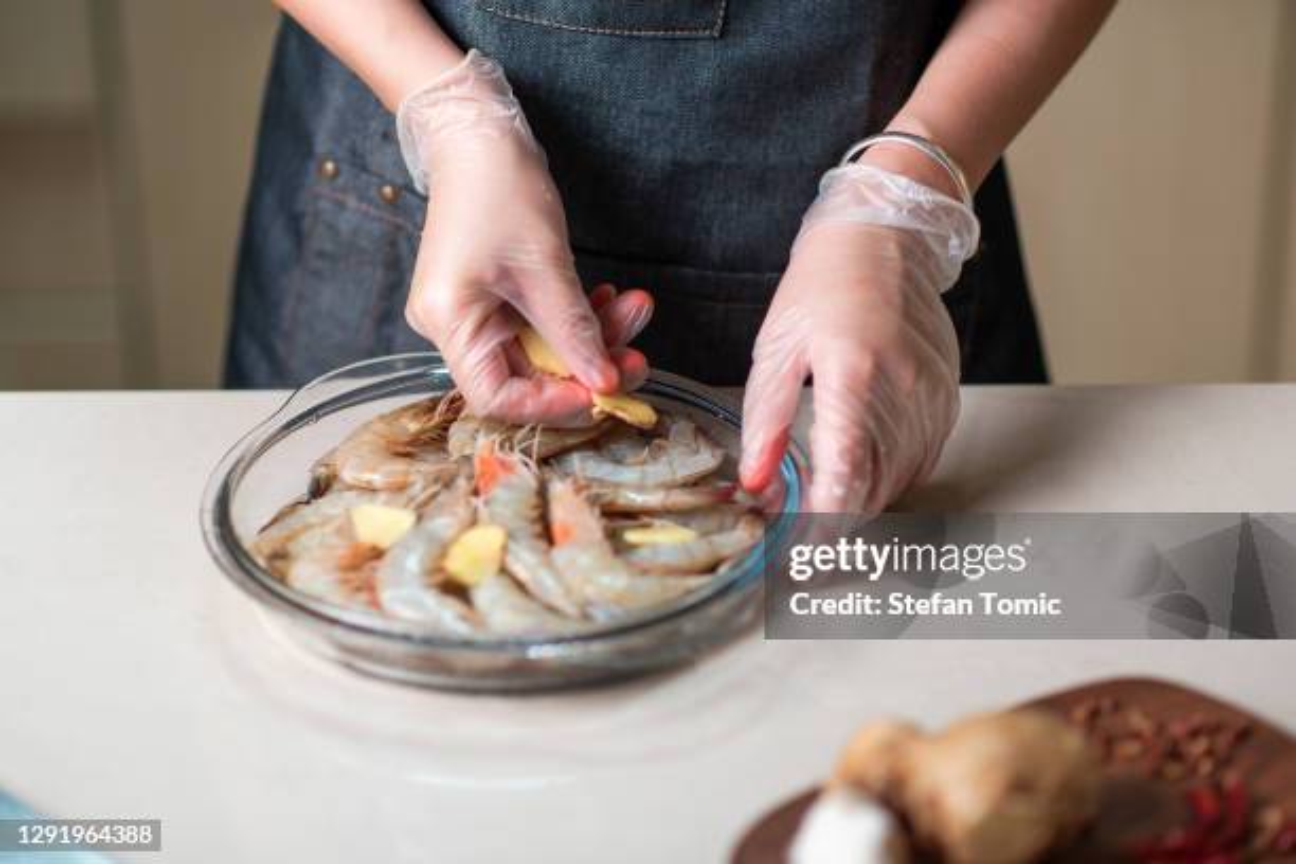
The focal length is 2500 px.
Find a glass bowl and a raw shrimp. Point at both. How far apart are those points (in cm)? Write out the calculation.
Glass bowl: pixel (439, 653), depth ≈ 92.0 cm
Raw shrimp: pixel (519, 524), depth ≈ 98.4 cm
Offset in the image plane ≈ 5.2 cm
Depth offset = 98.4 − 92.0 = 6.4 cm
Straight-line distance = √(offset in the image plane² + depth offset²) = √(5.2² + 6.4²) = 8.2 cm
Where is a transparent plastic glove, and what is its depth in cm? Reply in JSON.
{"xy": [496, 250], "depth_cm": 107.9}
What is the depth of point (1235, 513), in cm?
106.6
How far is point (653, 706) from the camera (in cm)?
94.4
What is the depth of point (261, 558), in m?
0.984
